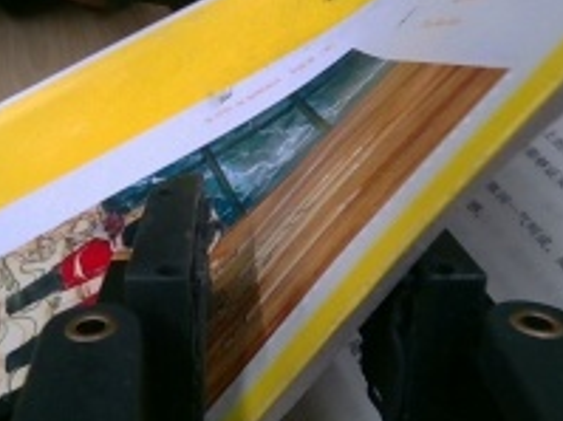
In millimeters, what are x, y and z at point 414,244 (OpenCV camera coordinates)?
(16, 4, 79)

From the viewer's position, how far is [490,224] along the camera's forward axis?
19.4 cm

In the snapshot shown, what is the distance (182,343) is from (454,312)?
3.3 cm

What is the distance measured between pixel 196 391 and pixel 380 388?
1.02 inches

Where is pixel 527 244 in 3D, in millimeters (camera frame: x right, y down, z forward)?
(72, 10, 189)

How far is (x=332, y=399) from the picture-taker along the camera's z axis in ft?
0.557

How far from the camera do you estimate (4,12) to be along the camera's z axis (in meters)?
0.300

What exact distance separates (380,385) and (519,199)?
5.12 inches

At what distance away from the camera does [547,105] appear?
8.1 cm

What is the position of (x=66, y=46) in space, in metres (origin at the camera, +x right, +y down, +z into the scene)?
(-0.100, -0.077, 0.276)

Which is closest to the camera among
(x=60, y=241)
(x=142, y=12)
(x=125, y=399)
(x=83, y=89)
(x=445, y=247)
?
(x=125, y=399)

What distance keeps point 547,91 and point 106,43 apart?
0.762ft

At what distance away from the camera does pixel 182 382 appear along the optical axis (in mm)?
74

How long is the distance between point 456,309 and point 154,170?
0.092 m

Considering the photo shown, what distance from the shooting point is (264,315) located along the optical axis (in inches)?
3.47

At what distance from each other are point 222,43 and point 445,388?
12.7 cm

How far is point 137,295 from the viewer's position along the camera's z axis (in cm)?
7.0

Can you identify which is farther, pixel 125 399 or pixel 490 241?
pixel 490 241

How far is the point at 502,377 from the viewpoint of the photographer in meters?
0.066

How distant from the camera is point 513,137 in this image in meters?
0.080

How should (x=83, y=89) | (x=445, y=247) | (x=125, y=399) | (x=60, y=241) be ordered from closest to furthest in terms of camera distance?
(x=125, y=399), (x=445, y=247), (x=60, y=241), (x=83, y=89)

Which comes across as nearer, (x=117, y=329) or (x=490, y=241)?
(x=117, y=329)

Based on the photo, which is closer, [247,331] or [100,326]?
[100,326]
